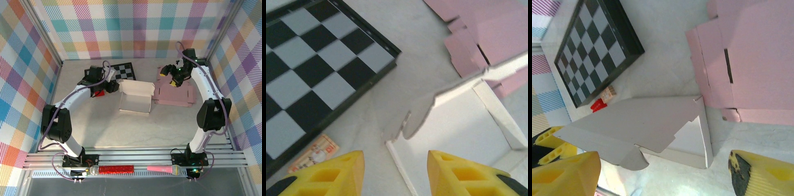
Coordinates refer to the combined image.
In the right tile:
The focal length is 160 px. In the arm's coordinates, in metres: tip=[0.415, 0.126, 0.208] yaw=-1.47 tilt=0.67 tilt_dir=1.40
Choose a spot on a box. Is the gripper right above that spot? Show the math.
Box: at (646, 122)
Where the gripper would land: (741, 91)
Offset right in the image: about -0.097 m
Offset up in the image: about -0.038 m
Image right, in the arm's axes = (cos(yaw), sin(yaw)) = (cos(-1.47), sin(-1.47)) = (0.101, -0.995)
Image up, in the arm's axes = (-sin(yaw), cos(yaw)) = (0.995, 0.101)
Move = offset right * image right + offset up * image up = -0.097 * (0.101, -0.995) + (-0.038) * (0.995, 0.101) = (-0.048, 0.093) m
Target = tip + move = (0.415, 0.126) + (-0.048, 0.093) = (0.367, 0.219) m
Length of the move = sqrt((-0.048)^2 + 0.093^2) = 0.105 m
Lined up (within 0.02 m)? 0.105 >= 0.02, so no
